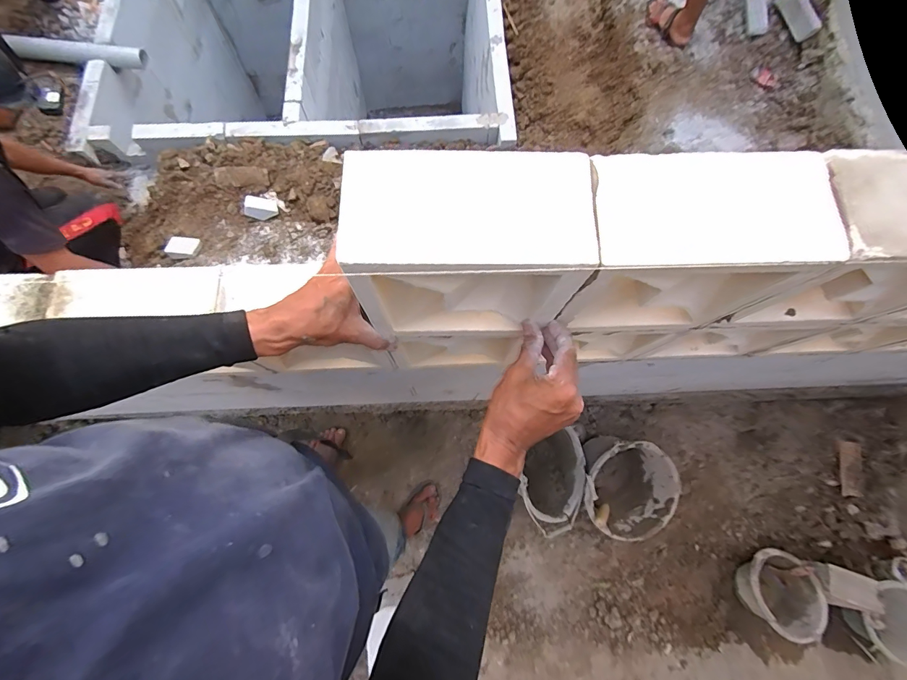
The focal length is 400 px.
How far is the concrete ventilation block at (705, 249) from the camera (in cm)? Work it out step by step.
Opposite edges: (598, 241), (848, 240)
Physical size ≈ 25.9 cm
Apparent size = √((848 − 598)² + (241 − 240)²) = 250 px
Depth = focal length × physical size / apparent size = 400 × 25.9 / 250 = 41.4 cm
